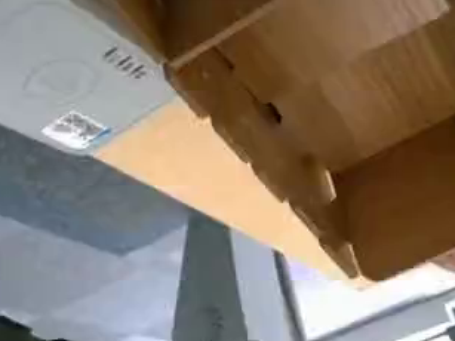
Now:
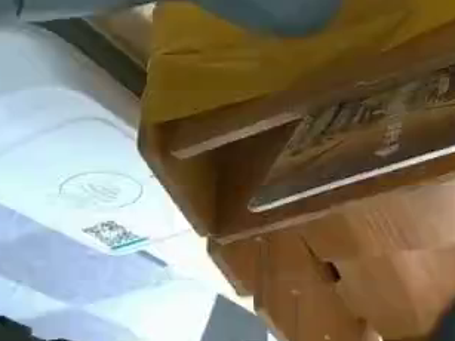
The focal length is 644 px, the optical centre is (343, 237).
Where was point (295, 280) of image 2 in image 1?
[243, 114]
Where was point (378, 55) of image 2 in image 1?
out of view
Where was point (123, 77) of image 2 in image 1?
out of view
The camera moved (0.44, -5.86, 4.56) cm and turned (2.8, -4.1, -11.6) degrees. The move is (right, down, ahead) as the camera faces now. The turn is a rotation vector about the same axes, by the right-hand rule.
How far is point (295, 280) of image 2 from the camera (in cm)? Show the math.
Match in image 1: (243, 114)
Lens distortion: small
With the camera's turn undone = (243, 114) rotated by (-2.8, 4.1, 11.6) degrees = (313, 134)
Shift in y = 134 - 280 = -146 px
Pixels from centre = 134 - 237 = -103 px
Depth = (focal length · move down - pixels from centre · move ahead) / shift = (644 · (-5.86) - (-103) · 4.56) / (-146) = (-3773.84 - (-469.68)) / (-146) = -3304.16 / (-146) = 22.6 cm
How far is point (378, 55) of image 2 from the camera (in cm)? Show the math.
Match in image 1: out of view, so can't triangulate
Depth ≈ 14.7 cm
